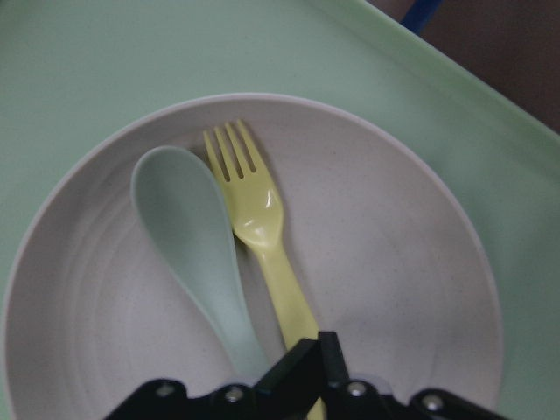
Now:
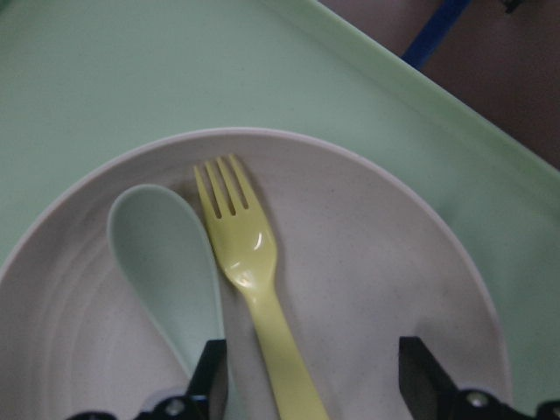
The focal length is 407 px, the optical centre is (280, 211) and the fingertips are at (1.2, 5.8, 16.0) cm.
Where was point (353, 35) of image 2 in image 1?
[353, 2]
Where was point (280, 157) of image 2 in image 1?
[284, 122]
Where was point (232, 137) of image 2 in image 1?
[238, 102]
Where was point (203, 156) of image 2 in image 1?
[212, 121]
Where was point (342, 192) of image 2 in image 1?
[343, 153]
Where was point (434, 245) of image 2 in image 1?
[430, 202]
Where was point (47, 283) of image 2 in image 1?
[69, 245]
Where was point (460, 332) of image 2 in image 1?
[456, 282]
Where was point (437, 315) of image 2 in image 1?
[434, 267]
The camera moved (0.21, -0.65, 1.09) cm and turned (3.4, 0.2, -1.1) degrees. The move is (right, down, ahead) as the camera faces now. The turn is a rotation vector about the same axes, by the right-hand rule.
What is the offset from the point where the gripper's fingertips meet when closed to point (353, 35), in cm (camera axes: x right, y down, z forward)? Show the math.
Same point in image 1: (353, 2)
Lens distortion: small
With the camera's turn undone = (353, 2) rotated by (-3.4, -0.2, 1.1) degrees = (353, 33)
Parallax in y = 33 − 35 = -2 px, too small to triangulate
Depth by eye ≈ 18.8 cm
Right of the camera = (x − centre x) × depth ÷ focal length = (353 − 280) × 18.8 ÷ 407 = 3.4 cm
Down from the camera = (y − centre y) × depth ÷ focal length = (35 − 211) × 18.8 ÷ 407 = -8.1 cm
From the fingertips = (right, down, depth) − fingertips = (3.4, -8.1, 18.8) − (1.2, 5.8, 16.0) = (2.2, -13.9, 2.8) cm
Between the fingers? no
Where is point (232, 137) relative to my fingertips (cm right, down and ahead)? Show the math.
Same point in image 1: (238, 102)
Lens distortion: small
With the camera's turn undone = (238, 102) rotated by (-3.4, -0.2, 1.1) degrees = (239, 127)
Parallax in y = 127 − 137 = -10 px
Pixels from centre = 127 − 211 = -84 px
Depth = (focal length × move down − pixels from centre × move ahead) ÷ parallax = (407 × (-0.65) − (-84) × 1.09) ÷ (-10) = (-264.55 − (-91.56)) ÷ (-10) = -172.99 ÷ (-10) = 17.3 cm
Right of the camera = (x − centre x) × depth ÷ focal length = (232 − 280) × 17.3 ÷ 407 = -2.0 cm
Down from the camera = (y − centre y) × depth ÷ focal length = (137 − 211) × 17.3 ÷ 407 = -3.1 cm
From the fingertips = (right, down, depth) − fingertips = (-2.0, -3.1, 17.3) − (1.2, 5.8, 16.0) = (-3.2, -8.9, 1.3) cm
Between the fingers? no
